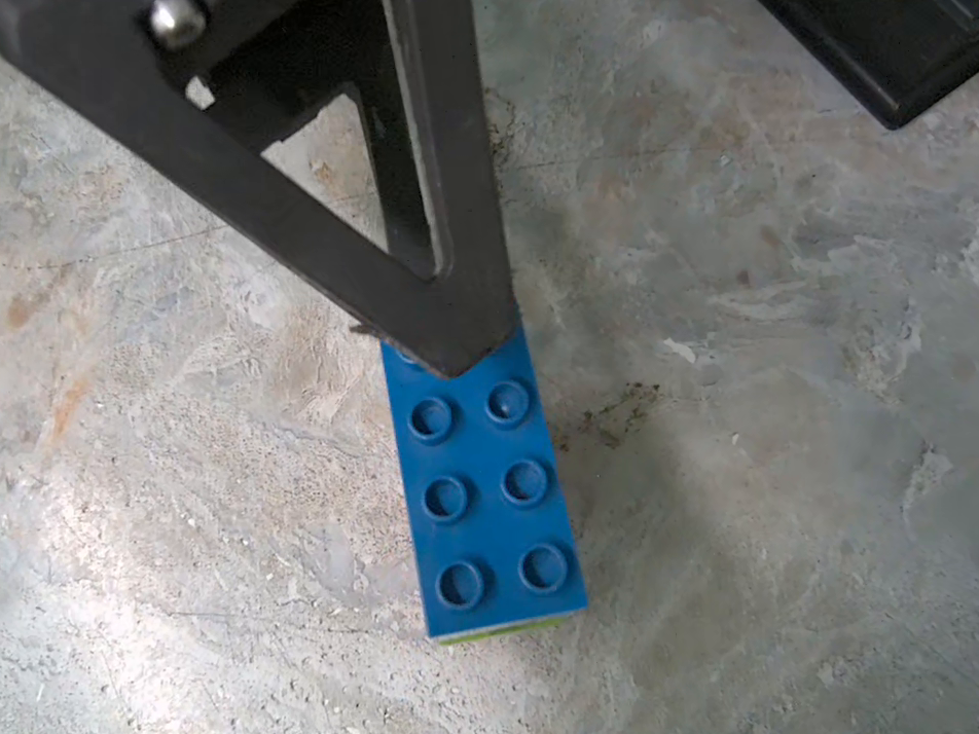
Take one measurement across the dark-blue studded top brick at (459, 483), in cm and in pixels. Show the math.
Real size ≈ 3.3 cm
Endpoints: (406, 493), (555, 467)
Size in the image = √((555 − 406)² + (493 − 467)²) = 151 px
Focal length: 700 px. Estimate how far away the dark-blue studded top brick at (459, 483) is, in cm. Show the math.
Depth = focal length × real size / size in the image = 700 × 3.3 / 151 = 15.3 cm
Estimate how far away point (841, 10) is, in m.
0.242
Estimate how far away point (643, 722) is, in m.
0.201
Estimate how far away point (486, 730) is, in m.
0.206
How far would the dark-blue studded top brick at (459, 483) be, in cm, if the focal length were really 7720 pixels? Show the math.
Depth = focal length × real size / size in the image = 7720 × 3.3 / 151 = 168.7 cm
